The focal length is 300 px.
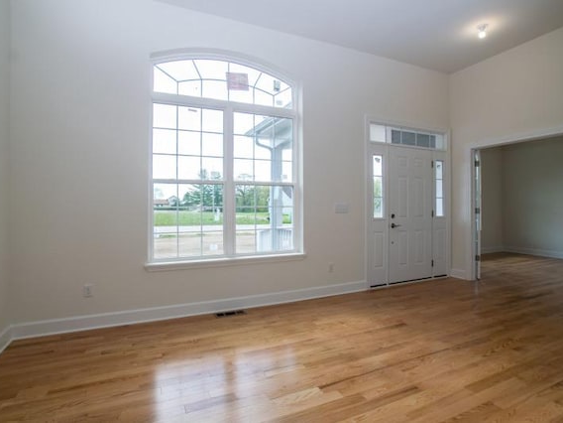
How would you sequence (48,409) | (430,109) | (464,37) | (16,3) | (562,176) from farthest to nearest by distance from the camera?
(562,176)
(430,109)
(464,37)
(16,3)
(48,409)

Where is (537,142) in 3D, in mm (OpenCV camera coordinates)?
(6342, -1705, 7396)

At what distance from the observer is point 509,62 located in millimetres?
4430

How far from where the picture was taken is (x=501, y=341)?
109 inches

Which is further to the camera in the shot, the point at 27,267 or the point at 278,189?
the point at 278,189

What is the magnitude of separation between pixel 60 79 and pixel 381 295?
4.57 m

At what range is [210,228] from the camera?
3.64 meters

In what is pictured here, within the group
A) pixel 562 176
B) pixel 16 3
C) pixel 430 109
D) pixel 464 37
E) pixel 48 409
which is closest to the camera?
pixel 48 409

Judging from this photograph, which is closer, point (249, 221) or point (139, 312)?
point (139, 312)

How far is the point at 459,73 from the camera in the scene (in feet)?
16.8

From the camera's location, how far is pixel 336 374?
2222 mm

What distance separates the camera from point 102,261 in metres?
3.10

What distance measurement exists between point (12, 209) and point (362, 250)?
13.7ft

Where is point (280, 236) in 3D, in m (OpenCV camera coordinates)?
(-0.02, 0.34, 4.03)

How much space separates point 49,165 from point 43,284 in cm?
117

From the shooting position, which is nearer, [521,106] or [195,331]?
[195,331]

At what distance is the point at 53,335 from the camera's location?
114 inches

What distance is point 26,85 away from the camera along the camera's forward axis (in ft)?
9.30

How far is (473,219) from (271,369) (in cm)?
433

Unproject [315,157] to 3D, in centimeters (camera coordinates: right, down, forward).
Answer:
(47, -75, 412)

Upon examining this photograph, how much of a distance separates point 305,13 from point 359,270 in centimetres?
346

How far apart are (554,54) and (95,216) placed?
19.8 feet

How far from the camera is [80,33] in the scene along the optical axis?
9.84ft
